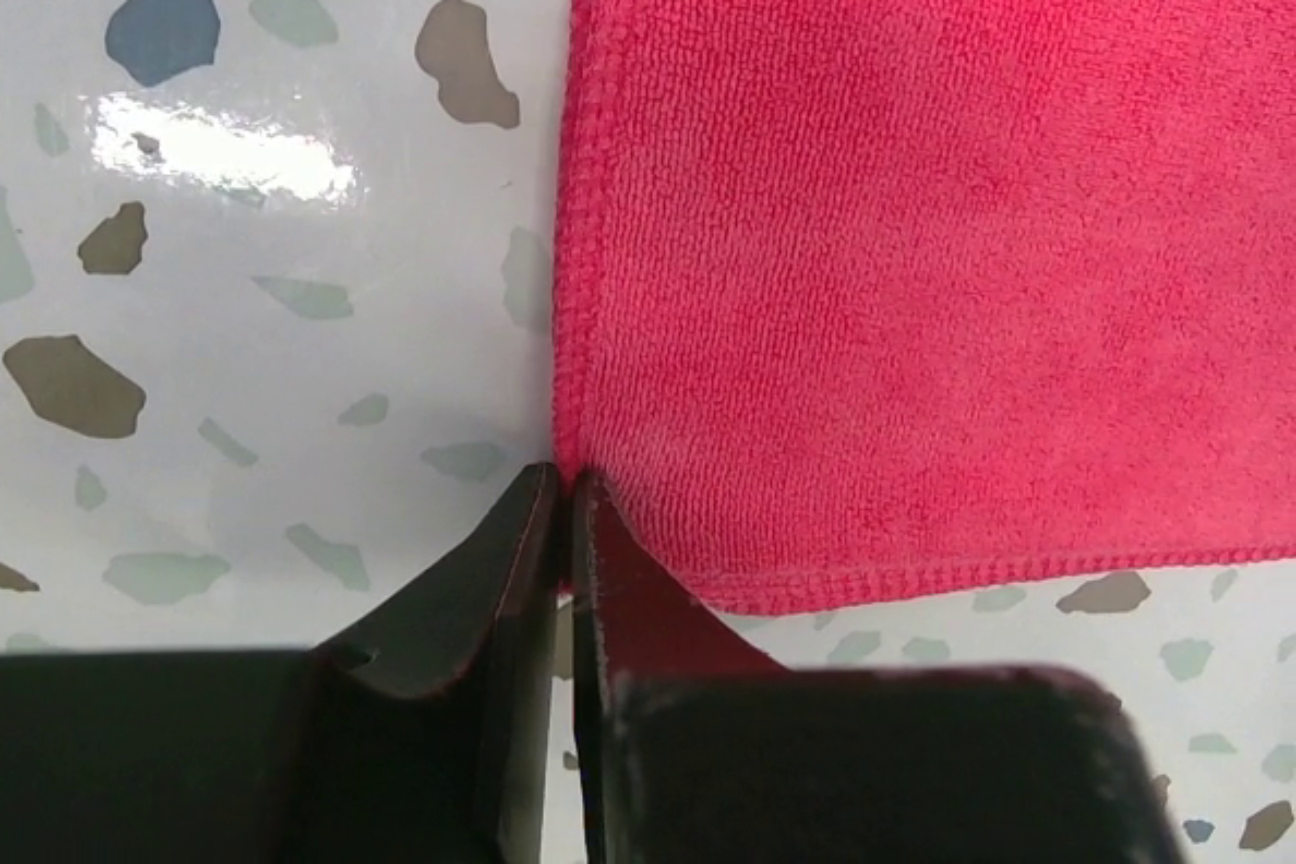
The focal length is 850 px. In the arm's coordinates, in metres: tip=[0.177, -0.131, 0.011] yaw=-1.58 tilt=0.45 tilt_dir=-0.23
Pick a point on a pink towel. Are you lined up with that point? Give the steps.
Pink towel: at (926, 291)
Spot straight below the gripper: (565, 487)
Offset right in the image ~ 0.061 m
Offset up in the image ~ 0.034 m
Image right, in the arm's axes = (cos(yaw), sin(yaw)) = (cos(-1.58), sin(-1.58)) = (-0.009, -1.000)
Image up, in the arm's axes = (-sin(yaw), cos(yaw)) = (1.000, -0.009)
Move = offset right * image right + offset up * image up = 0.061 * (-0.009, -1.000) + 0.034 * (1.000, -0.009) = (0.033, -0.061) m
New position = tip + move = (0.177, -0.131) + (0.033, -0.061) = (0.210, -0.192) m
Length of the move = sqrt(0.033**2 + (-0.061)**2) = 0.069 m
Lined up (within 0.02 m)? 0.069 >= 0.02, so no
